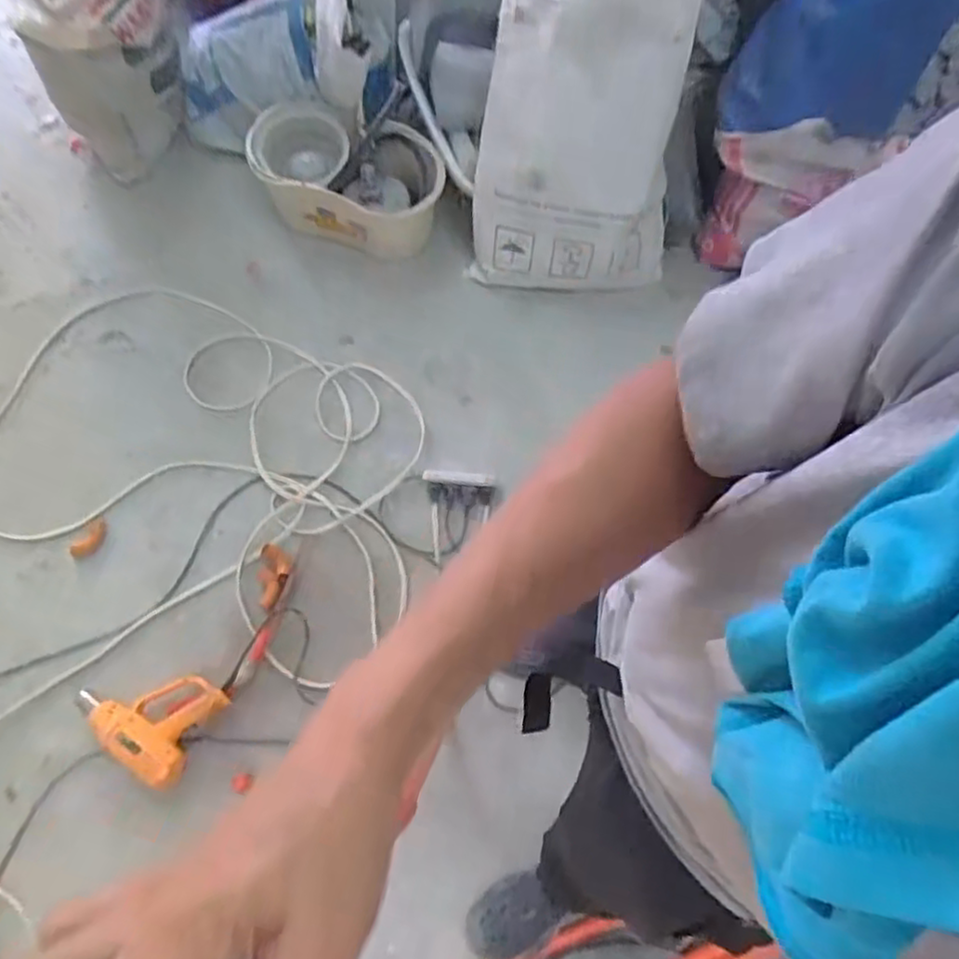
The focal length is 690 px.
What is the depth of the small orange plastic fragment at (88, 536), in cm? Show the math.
Edge pixels: (106, 522), (72, 558)
Real span ≈ 10.1 cm
Span in the image = sqrt((106 - 72)^2 + (558 - 522)^2) = 50 px
Depth = focal length * real span / span in the image = 690 * 10.1 / 50 = 139.4 cm
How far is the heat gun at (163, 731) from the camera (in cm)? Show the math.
Edge pixels: (80, 697), (229, 697)
Real span ≈ 28.5 cm
Span in the image = 229 - 80 = 149 px
Depth = focal length * real span / span in the image = 690 * 28.5 / 149 = 132.0 cm
